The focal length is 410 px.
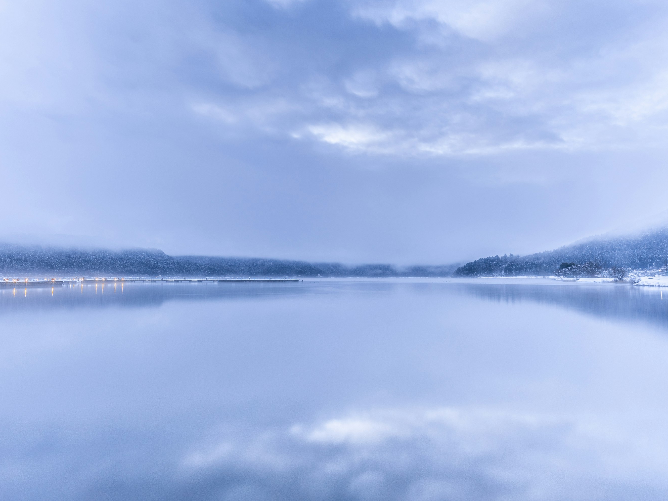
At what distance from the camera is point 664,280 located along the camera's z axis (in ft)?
265

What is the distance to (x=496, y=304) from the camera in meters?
34.4

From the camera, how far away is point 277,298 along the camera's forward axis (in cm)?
4365

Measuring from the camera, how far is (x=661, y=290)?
5933 centimetres

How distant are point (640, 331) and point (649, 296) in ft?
111

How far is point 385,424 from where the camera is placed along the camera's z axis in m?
6.94

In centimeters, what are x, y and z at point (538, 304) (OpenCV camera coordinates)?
(1632, 436, 3445)

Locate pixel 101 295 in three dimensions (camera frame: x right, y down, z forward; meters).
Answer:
(-27.59, 5.37, 46.14)

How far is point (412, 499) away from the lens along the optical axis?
4.68 m

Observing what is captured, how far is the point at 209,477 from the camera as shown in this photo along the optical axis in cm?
496

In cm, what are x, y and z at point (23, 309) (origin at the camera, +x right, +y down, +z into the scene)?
(-2124, 405, 2629)

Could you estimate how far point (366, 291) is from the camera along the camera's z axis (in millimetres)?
65587

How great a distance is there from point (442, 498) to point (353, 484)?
102 cm

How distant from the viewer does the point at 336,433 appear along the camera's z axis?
6.53m
